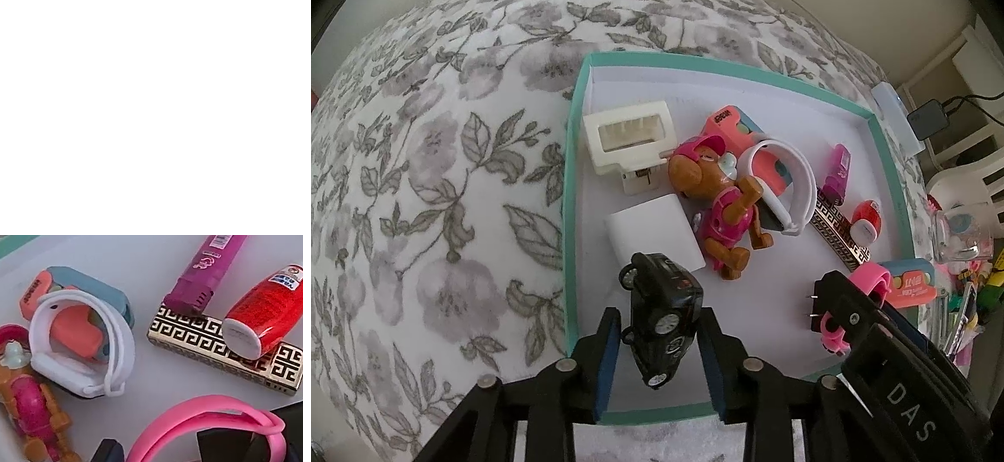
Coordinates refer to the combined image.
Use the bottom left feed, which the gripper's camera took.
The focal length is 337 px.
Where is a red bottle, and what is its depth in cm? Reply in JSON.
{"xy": [267, 311], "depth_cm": 14.2}
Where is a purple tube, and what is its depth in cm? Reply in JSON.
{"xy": [212, 262], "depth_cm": 17.0}
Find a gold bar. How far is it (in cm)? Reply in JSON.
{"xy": [232, 349], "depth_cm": 15.1}
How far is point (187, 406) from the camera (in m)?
0.11
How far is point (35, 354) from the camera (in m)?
0.15
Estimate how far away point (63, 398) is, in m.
0.18
